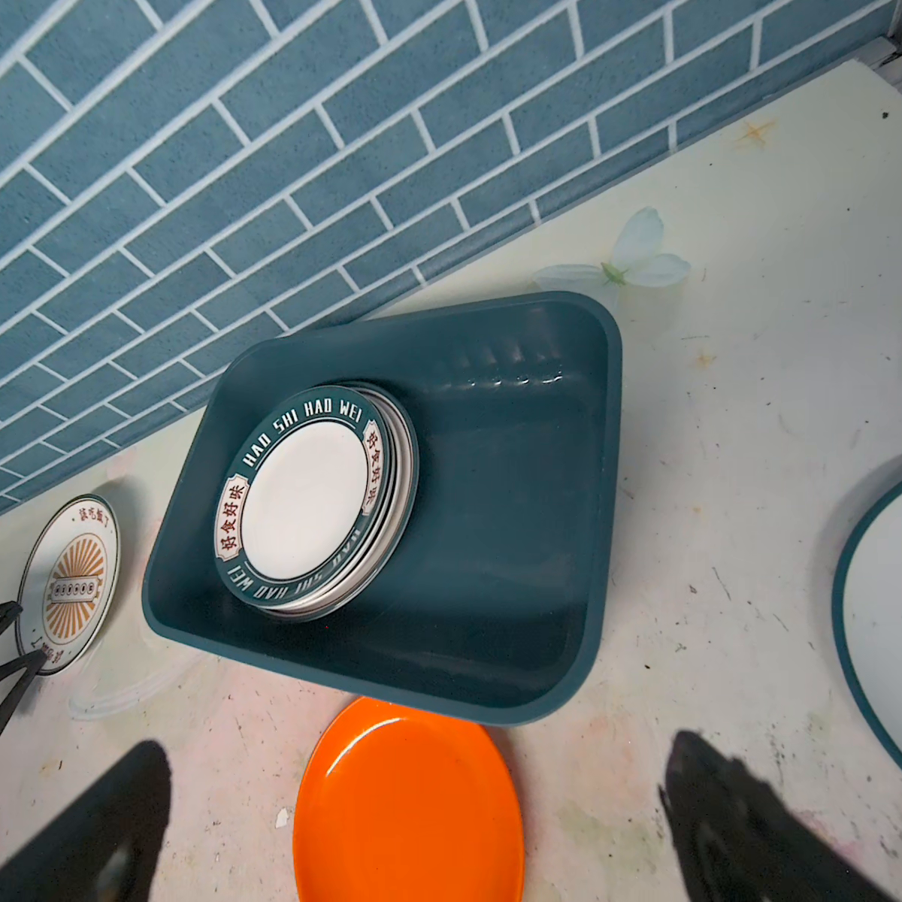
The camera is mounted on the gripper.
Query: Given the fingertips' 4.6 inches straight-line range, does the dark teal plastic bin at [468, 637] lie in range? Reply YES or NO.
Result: NO.
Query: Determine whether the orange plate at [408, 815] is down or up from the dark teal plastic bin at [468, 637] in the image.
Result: down
